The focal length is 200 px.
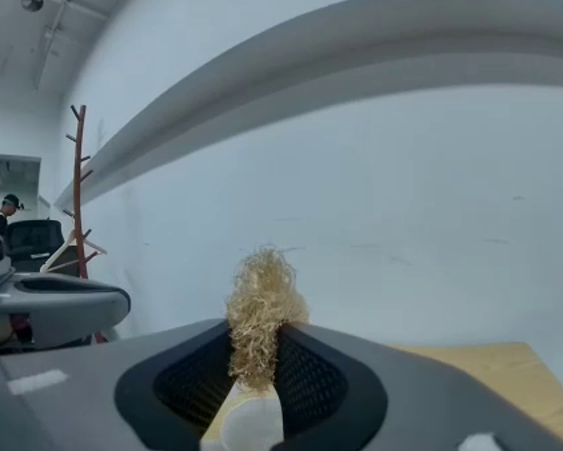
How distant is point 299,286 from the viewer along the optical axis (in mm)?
503

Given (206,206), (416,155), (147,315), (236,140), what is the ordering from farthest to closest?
(147,315)
(206,206)
(236,140)
(416,155)

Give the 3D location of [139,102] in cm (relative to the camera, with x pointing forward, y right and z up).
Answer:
(52.8, -48.2, 43.3)

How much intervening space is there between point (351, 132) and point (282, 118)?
7.16 inches

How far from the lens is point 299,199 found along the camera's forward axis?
1.602 feet

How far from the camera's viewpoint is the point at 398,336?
41.2cm

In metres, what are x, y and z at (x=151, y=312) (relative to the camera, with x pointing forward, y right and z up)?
(0.815, -0.621, -0.434)

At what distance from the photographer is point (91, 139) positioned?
764mm

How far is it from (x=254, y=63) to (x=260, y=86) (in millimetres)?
78

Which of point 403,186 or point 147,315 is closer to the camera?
point 403,186

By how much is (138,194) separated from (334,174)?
859 millimetres

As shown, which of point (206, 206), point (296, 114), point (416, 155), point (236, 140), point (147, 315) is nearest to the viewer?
point (416, 155)

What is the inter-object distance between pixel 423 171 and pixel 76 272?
124.2 centimetres

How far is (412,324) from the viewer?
398 mm

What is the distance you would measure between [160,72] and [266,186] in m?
0.511

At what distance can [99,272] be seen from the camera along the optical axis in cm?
112.1

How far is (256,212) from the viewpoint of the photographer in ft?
1.766

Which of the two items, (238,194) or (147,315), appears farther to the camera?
(147,315)

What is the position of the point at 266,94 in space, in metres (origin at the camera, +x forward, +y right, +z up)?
(0.499, -0.035, 0.365)

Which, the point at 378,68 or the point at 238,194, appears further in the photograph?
the point at 238,194

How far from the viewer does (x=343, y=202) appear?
17.59 inches

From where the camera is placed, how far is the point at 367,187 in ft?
1.389

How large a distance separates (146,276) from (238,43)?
966 millimetres
